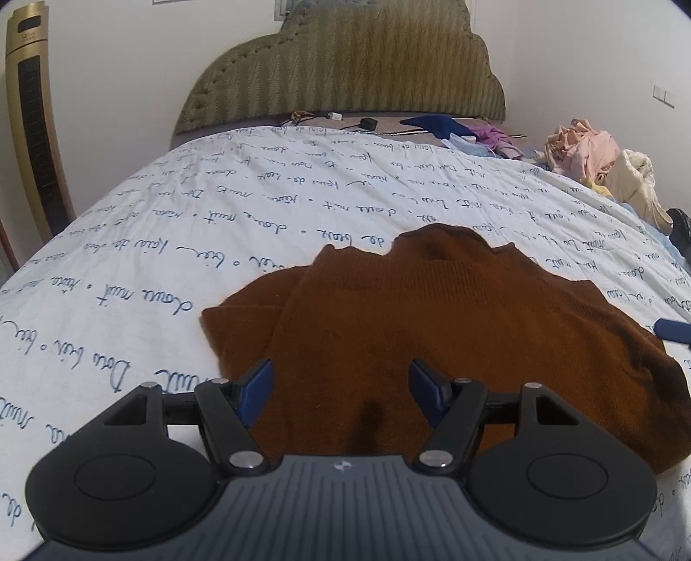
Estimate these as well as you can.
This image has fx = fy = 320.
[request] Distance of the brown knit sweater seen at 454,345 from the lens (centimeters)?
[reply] Approximately 23.0cm.
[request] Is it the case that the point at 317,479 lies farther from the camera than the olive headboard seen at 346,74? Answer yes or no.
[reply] no
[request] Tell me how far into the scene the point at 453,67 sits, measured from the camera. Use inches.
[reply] Somewhere near 55.0in.
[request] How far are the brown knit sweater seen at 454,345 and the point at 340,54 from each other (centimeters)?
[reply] It comes to 126.0cm.
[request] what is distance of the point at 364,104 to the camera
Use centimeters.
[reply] The camera is 125.0cm from the point at 364,104.
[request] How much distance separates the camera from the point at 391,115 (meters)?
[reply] The point at 391,115 sits about 1.331m away.
